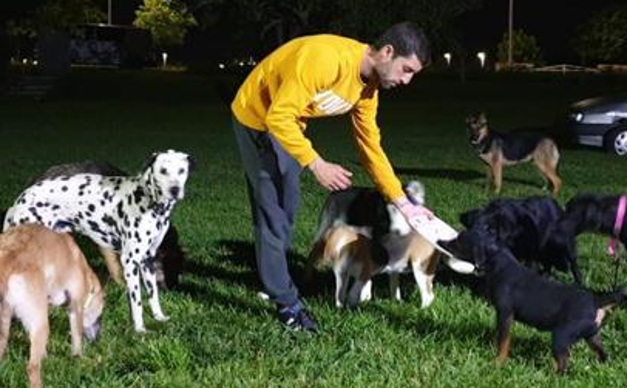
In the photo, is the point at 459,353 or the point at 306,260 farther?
the point at 306,260

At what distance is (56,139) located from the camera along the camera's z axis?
68.8ft

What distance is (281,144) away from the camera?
5.72m

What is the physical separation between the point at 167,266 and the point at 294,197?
154cm

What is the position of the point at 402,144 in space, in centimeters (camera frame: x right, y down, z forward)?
(178, -99, 2037)

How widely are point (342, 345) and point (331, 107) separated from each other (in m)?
1.37

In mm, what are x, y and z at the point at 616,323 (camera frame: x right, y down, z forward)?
(1908, 816, 6303)

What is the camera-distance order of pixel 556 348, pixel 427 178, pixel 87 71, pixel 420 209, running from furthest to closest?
1. pixel 87 71
2. pixel 427 178
3. pixel 420 209
4. pixel 556 348

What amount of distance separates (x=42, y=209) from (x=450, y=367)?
3.00 meters

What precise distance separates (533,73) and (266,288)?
5141 centimetres

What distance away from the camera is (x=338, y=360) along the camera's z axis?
5.50 metres

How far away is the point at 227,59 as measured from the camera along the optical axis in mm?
64620

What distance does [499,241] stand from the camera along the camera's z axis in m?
5.90

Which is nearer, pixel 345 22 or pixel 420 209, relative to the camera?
pixel 420 209

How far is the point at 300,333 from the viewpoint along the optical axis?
6.12m

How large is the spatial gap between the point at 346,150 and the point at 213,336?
1317 cm

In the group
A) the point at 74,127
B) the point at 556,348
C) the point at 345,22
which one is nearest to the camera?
the point at 556,348

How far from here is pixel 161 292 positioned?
724cm

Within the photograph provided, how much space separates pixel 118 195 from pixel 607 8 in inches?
2992

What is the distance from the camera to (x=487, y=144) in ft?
44.4

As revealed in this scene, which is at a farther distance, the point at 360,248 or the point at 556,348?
the point at 360,248

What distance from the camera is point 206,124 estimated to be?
26.0 metres

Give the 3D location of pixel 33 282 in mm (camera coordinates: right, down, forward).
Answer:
(-1292, 407, 4800)
